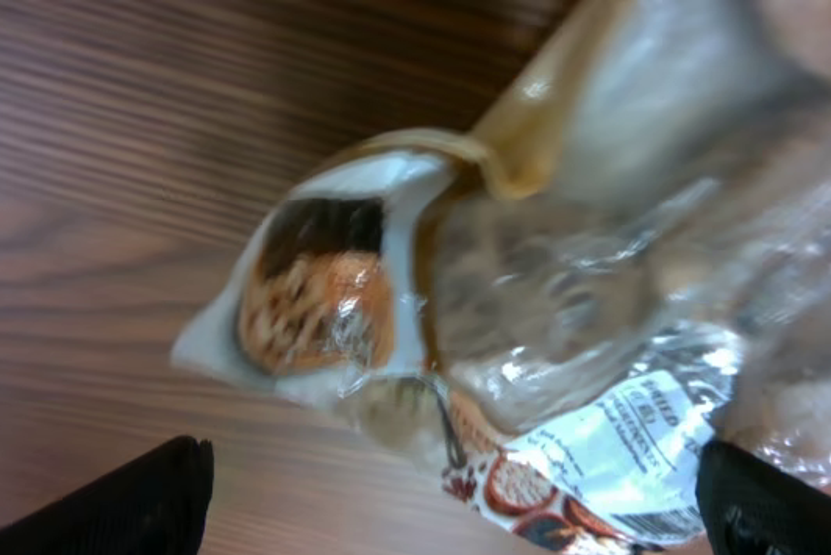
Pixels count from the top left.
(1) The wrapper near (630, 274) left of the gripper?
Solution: no
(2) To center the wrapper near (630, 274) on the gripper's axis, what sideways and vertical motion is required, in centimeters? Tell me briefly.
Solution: You'd move 3.4 cm right and 3.1 cm up.
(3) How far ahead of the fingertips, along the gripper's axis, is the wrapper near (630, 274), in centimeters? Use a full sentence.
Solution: The forward distance from the fingertips along the approach axis to the wrapper near (630, 274) is 1.9 cm.
